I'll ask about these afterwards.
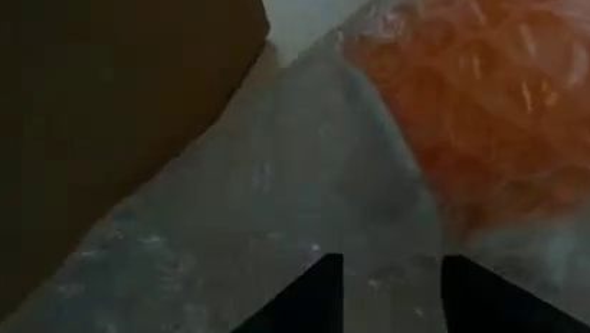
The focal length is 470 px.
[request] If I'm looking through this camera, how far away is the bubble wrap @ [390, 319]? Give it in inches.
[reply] 5.7 in
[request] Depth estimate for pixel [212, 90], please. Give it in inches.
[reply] 7.3 in
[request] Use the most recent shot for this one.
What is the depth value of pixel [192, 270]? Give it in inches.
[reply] 6.8 in
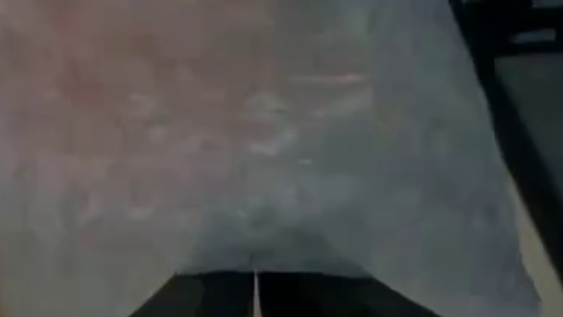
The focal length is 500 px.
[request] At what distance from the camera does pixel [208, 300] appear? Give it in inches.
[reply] 2.5 in
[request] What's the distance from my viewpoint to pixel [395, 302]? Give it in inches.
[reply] 2.7 in
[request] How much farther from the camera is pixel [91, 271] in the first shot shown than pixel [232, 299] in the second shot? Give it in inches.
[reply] 4.2 in
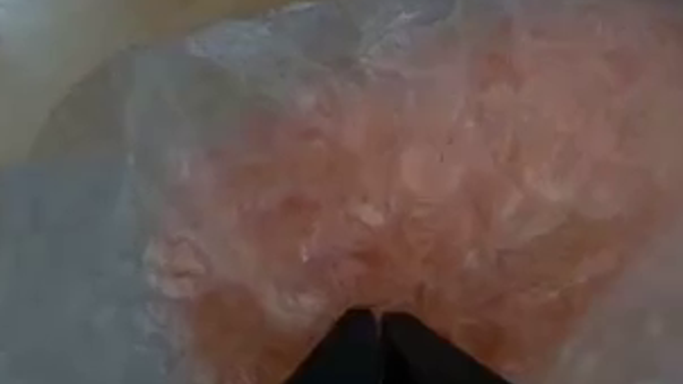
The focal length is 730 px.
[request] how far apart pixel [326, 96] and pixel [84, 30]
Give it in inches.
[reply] 7.7 in
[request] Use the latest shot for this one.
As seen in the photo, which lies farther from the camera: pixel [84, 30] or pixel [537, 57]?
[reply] pixel [84, 30]
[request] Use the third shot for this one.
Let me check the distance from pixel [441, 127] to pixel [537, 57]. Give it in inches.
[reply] 1.0 in
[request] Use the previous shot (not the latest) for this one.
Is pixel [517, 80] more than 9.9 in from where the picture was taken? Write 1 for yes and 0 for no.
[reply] 1
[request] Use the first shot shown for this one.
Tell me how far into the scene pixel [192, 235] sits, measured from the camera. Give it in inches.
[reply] 7.1 in
